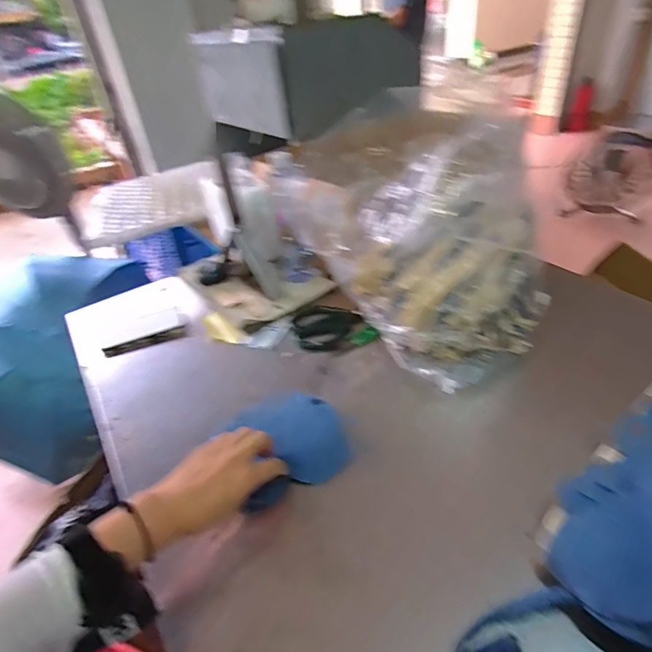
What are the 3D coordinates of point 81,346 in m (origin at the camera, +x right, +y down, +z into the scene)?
(-0.431, 0.035, 0.754)

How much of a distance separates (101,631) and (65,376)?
52.68 inches

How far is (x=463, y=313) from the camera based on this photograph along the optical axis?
1.930 ft

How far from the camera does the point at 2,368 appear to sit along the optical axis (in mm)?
1437

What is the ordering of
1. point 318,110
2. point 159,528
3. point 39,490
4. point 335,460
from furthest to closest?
point 39,490 → point 318,110 → point 335,460 → point 159,528

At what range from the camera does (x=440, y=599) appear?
1.275ft

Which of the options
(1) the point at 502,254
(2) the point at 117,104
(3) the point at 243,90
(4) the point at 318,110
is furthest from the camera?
(2) the point at 117,104

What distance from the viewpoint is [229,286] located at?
0.87 metres

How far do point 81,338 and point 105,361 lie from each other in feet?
0.30

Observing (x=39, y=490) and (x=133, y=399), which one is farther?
(x=39, y=490)

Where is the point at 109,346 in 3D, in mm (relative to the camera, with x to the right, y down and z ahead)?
(-380, 35, 750)

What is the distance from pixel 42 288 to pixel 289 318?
1218mm

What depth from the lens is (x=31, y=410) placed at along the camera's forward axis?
1.48 meters

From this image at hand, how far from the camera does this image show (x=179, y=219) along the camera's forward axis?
1.14m

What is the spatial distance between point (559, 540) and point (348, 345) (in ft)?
1.25

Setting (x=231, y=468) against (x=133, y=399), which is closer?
(x=231, y=468)

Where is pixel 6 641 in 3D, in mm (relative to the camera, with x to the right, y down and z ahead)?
(-218, 215, 292)

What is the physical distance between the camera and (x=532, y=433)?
0.63 m

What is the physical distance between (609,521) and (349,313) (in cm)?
46.3

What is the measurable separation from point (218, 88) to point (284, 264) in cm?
82.2

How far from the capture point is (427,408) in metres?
0.64

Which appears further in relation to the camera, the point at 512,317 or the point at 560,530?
the point at 512,317

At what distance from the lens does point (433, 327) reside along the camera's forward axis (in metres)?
0.61
